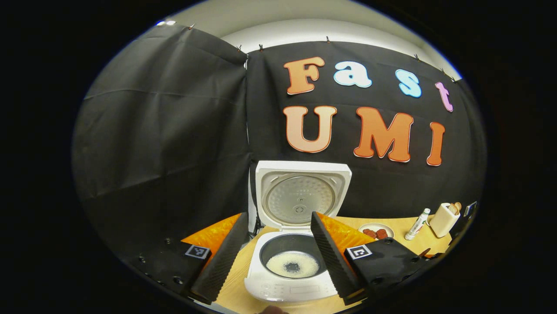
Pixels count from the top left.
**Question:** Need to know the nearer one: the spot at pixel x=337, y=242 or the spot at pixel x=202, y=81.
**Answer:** spot at pixel x=337, y=242

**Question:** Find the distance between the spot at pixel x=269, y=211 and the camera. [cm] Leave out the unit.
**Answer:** 38.8

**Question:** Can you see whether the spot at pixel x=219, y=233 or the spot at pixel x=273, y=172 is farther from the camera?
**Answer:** spot at pixel x=273, y=172

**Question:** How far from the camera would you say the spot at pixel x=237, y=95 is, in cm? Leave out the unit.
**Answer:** 89.4

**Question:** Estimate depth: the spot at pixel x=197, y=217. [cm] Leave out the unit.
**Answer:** 61.5

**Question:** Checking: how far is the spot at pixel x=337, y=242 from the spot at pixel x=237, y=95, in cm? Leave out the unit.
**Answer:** 106.9

